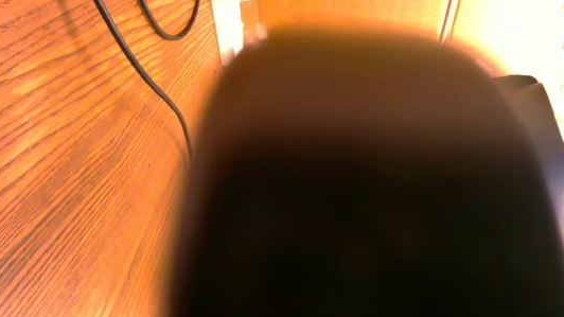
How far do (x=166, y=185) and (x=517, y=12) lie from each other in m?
0.85

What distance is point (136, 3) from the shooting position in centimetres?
27.2

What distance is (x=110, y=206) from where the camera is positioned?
247 mm

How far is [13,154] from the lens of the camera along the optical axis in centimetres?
16.7

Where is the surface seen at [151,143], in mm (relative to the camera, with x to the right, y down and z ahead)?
(-115, -13, 304)

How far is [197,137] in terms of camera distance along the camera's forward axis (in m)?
0.42

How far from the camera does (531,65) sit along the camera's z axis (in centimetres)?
82.7

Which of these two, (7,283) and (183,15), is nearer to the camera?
(7,283)

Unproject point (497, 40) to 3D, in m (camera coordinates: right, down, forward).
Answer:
(0.512, -0.279, 0.805)

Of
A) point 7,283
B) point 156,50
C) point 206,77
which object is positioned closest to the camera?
point 7,283

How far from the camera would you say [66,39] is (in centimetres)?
19.8

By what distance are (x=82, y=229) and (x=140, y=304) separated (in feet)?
0.36

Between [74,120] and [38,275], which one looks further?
[74,120]

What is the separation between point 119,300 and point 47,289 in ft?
0.26

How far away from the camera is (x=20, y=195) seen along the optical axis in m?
0.17

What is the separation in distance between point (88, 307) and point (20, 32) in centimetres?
17.1

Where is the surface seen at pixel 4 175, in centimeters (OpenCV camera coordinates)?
(-13.1, 0.8, 16.3)

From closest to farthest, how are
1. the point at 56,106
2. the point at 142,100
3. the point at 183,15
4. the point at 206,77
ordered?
the point at 56,106 < the point at 142,100 < the point at 183,15 < the point at 206,77

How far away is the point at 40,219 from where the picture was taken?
18.5 centimetres

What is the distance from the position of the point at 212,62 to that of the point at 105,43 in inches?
9.35

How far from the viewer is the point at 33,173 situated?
0.18 m

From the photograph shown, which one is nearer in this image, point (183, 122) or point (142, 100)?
point (142, 100)

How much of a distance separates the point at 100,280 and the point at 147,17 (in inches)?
8.24
